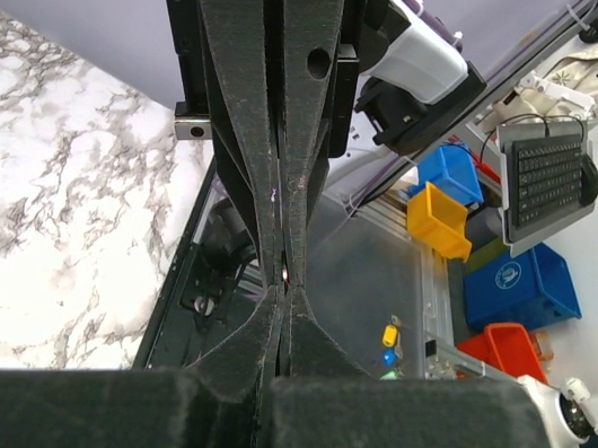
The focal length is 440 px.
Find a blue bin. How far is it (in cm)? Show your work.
Position in the image: (526, 289)
Endpoints: (467, 305), (570, 278)
Size in the image = sqrt((570 - 467)^2 + (305 - 278)^2) = 106 px
Physical size: about 53.5 cm
Depth = focal length * physical size / size in the image = 440 * 53.5 / 106 = 222.1 cm
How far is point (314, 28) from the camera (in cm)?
14.2
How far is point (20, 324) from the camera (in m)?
0.51
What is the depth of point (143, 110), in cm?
77.2
